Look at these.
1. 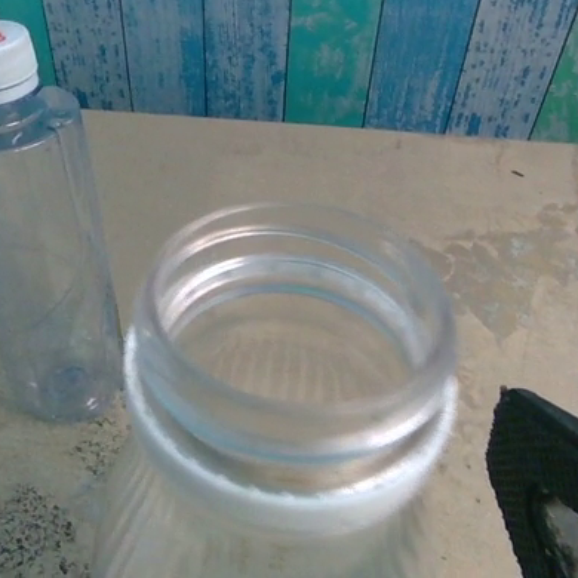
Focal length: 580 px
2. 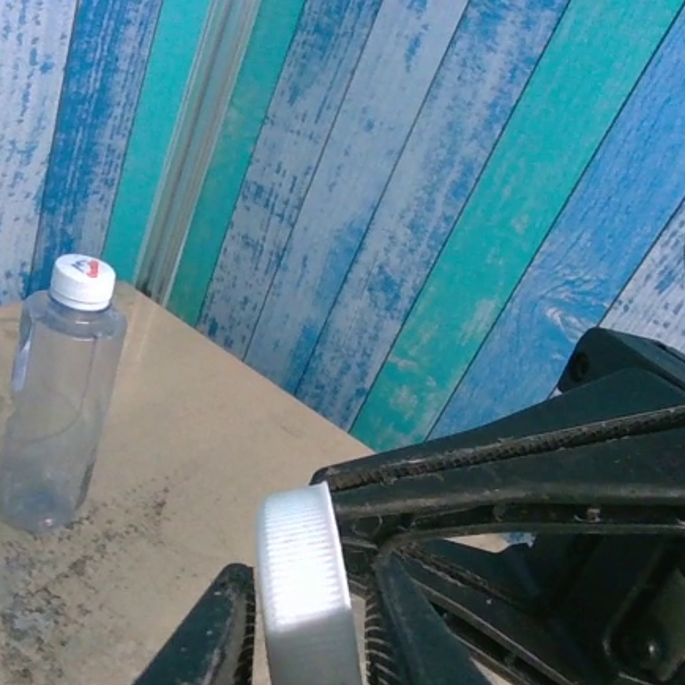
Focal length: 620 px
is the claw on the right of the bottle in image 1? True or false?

True.

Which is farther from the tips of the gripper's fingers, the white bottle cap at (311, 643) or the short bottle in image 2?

The short bottle.

